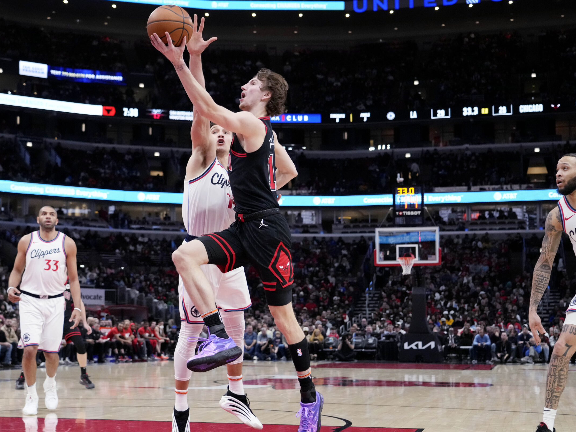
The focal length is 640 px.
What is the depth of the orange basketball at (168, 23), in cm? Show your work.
Edge pixels: (146, 25), (192, 25)
Physical size ~ 33.0 cm
Apparent size = 192 - 146 = 46 px
Distance = focal length * physical size / apparent size = 640 * 33.0 / 46 = 459.1 cm
